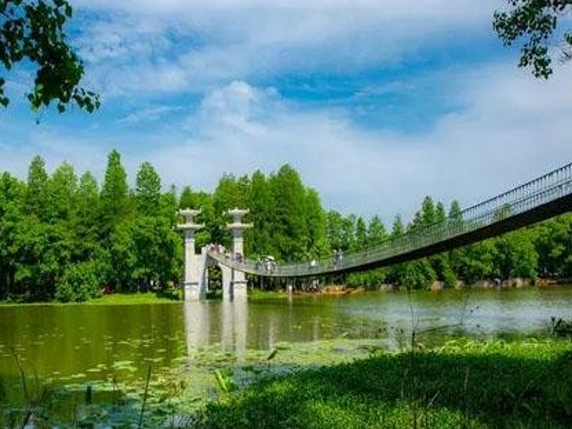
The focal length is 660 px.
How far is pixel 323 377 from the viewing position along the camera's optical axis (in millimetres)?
8156

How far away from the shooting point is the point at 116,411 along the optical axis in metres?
6.80

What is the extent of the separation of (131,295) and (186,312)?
60.0 feet

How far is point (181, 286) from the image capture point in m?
44.2

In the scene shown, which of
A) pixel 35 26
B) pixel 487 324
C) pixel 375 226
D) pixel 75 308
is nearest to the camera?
pixel 35 26

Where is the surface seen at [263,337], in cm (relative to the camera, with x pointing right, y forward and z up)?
(-54, 1611, -299)

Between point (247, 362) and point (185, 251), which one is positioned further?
point (185, 251)

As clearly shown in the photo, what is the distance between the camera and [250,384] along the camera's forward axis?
338 inches

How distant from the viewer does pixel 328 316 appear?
2347cm

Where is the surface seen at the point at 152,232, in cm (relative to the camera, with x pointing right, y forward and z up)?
(-884, 4343, -118)

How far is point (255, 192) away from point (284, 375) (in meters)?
44.0

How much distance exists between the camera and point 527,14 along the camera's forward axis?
22.0 ft

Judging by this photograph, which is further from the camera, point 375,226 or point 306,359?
point 375,226

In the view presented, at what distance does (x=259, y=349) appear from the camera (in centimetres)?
1336

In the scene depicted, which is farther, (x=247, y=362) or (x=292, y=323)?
(x=292, y=323)

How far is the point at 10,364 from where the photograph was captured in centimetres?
1117

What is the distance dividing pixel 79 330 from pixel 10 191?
28.2m

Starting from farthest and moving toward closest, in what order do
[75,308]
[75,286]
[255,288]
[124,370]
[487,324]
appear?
[255,288]
[75,286]
[75,308]
[487,324]
[124,370]

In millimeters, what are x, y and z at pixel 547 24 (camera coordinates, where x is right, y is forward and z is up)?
(2596, 6766, 1888)

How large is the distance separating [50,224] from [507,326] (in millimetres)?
34996

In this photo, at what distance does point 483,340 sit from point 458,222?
5.75m

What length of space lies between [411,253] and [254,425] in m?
17.2

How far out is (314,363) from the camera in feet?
36.9
